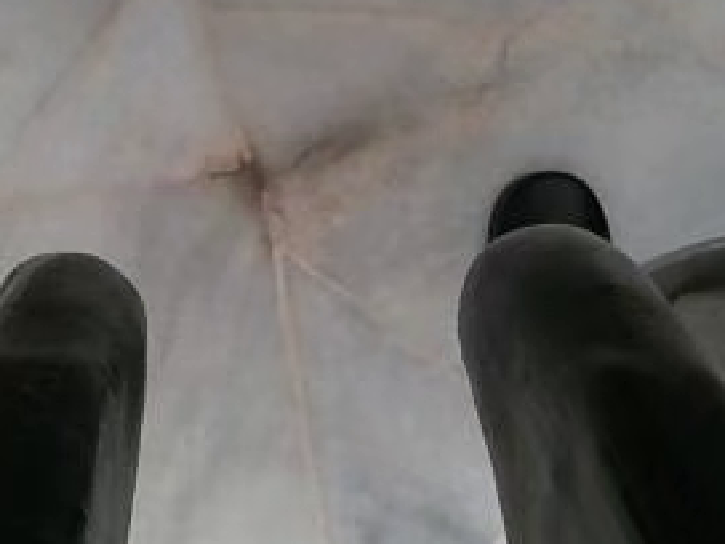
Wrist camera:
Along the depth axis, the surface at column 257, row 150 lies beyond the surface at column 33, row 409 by 21.6 inches.
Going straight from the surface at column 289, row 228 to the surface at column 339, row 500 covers 6.4 inches.
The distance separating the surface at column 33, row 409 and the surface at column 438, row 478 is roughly 23.2 inches.
